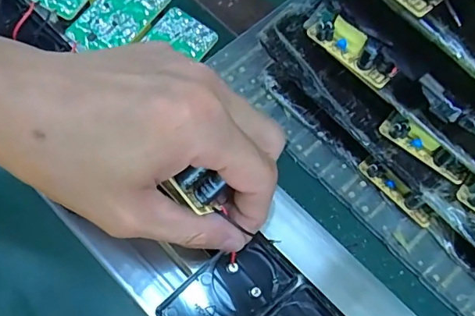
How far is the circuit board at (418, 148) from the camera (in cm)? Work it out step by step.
Opposite edges: (384, 120), (467, 177)
Actual size ≈ 6.8 cm
Size in the image = sqrt((467 - 384)^2 + (177 - 120)^2) = 101 px
Focal length ≈ 440 px
Depth = focal length * actual size / size in the image = 440 * 6.8 / 101 = 29.6 cm
